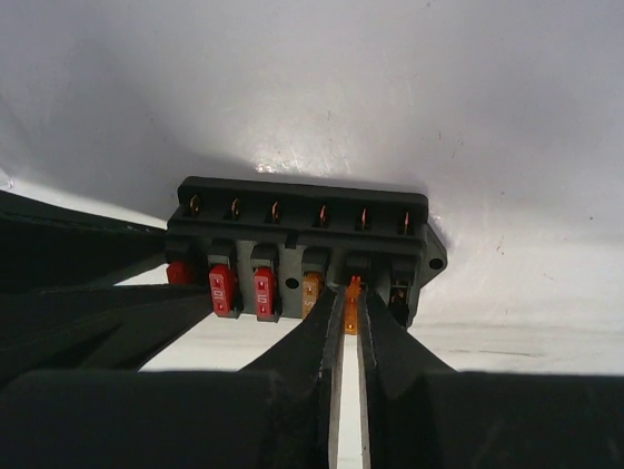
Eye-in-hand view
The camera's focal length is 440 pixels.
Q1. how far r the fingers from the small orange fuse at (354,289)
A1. Estimated at 0.3 inches.

